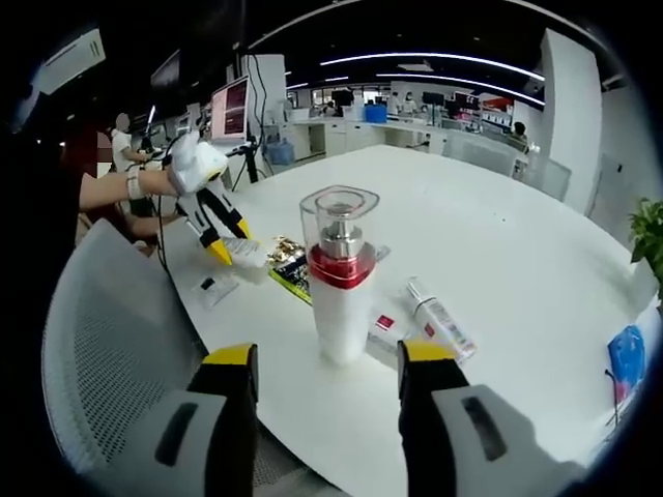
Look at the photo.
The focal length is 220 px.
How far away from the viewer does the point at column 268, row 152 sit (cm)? It's about 352 cm away.
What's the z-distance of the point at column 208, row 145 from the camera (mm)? 245 mm, roughly.
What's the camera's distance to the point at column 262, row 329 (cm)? I'd estimate 24 cm.
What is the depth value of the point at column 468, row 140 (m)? Depth: 0.96 m.
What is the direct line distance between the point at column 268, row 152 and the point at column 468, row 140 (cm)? It's about 336 cm.
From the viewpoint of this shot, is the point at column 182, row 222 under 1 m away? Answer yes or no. yes
